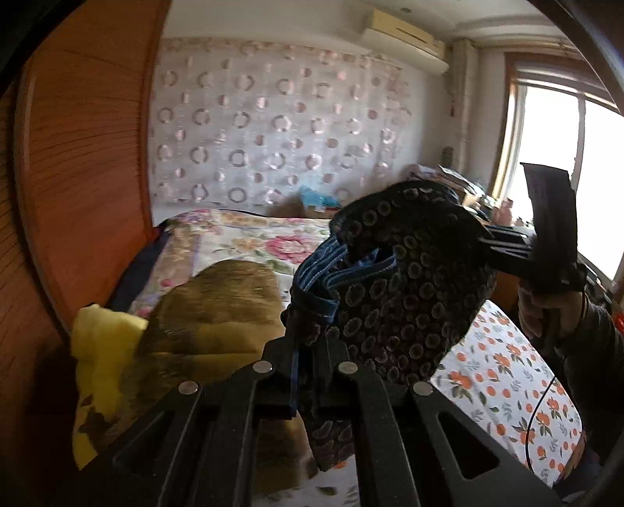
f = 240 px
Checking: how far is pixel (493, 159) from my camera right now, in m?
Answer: 1.4
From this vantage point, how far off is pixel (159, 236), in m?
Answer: 1.0
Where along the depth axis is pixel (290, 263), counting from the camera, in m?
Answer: 1.0
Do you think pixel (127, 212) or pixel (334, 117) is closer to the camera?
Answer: pixel (127, 212)
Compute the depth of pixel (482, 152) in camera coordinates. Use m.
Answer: 1.5
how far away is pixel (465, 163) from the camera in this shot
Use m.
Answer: 1.7
